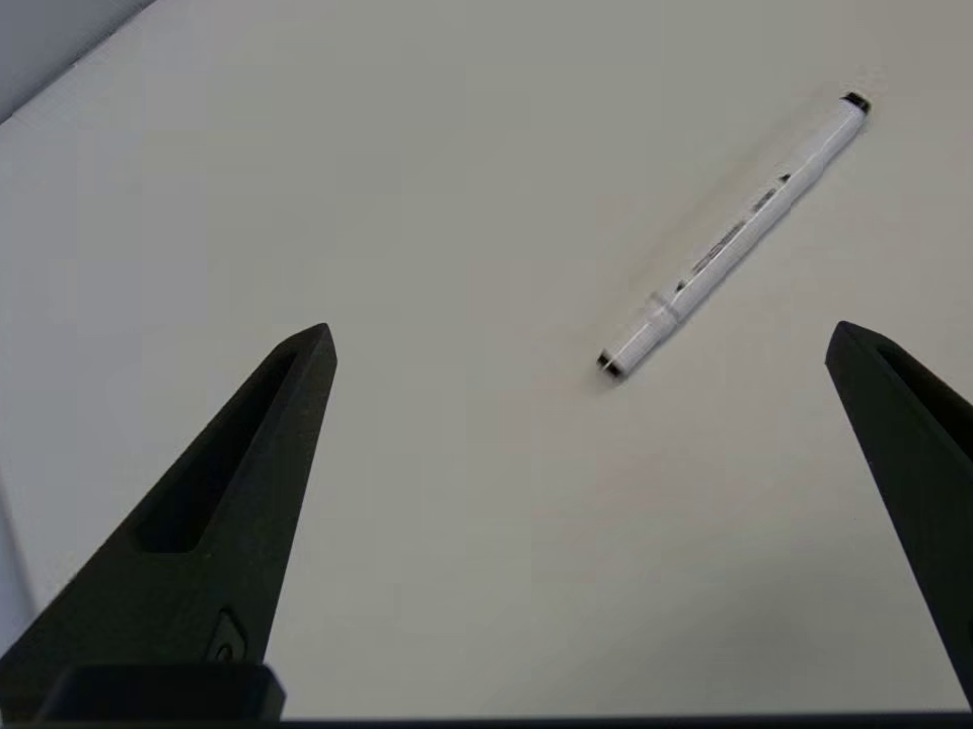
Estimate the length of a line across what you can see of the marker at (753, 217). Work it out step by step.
Real span ~ 15.5 cm
Endpoints: (605, 370), (867, 101)
Span in the image = sqrt((867 - 605)**2 + (370 - 101)**2) = 376 px
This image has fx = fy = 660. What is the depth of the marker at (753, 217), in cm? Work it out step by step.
Depth = focal length * real span / span in the image = 660 * 15.5 / 376 = 27.2 cm
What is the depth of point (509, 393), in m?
0.293
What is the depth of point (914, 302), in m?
0.254
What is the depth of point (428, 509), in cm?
29.4
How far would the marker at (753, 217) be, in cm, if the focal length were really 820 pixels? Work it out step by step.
Depth = focal length * real span / span in the image = 820 * 15.5 / 376 = 33.8 cm
